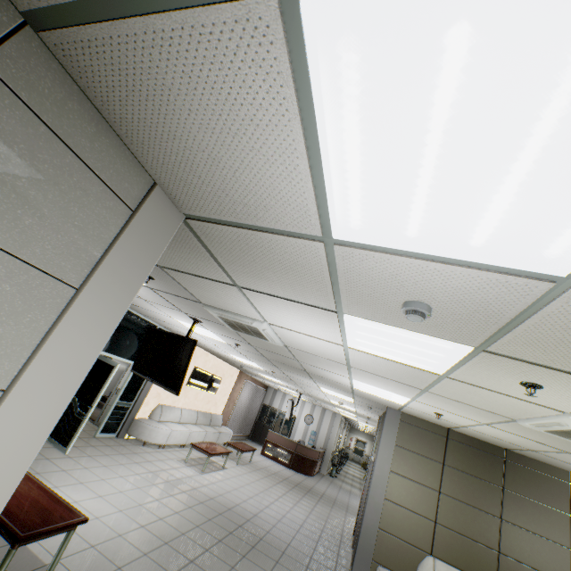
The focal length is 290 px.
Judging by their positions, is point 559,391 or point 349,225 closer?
point 349,225

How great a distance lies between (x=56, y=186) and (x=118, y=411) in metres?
8.92

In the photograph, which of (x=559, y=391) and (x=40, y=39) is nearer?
(x=40, y=39)

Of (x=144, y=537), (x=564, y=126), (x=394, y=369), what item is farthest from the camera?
(x=144, y=537)

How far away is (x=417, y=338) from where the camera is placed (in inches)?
88.0

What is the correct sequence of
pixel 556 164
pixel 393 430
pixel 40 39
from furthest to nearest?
pixel 393 430
pixel 40 39
pixel 556 164

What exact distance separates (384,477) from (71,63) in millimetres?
7233

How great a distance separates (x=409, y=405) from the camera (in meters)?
5.21

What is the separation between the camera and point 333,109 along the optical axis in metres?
0.87

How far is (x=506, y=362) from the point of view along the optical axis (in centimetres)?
204

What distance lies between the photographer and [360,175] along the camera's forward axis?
105 cm

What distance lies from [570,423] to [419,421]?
3.93m

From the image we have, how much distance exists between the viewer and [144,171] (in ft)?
5.11

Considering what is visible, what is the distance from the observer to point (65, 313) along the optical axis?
132 cm

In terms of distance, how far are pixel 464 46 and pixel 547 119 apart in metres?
0.28

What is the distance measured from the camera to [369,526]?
5.48 meters

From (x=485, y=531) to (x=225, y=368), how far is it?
1030 cm

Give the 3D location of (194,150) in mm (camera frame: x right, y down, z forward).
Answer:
(-402, -594, 1255)

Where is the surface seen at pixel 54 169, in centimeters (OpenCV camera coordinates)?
(-95, -48, 118)

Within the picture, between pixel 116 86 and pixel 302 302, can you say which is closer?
pixel 116 86

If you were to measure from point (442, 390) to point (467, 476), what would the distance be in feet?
12.0

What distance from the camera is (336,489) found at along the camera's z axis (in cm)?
1350

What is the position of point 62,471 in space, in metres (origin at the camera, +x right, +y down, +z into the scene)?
(-4.11, 3.43, 5.27)
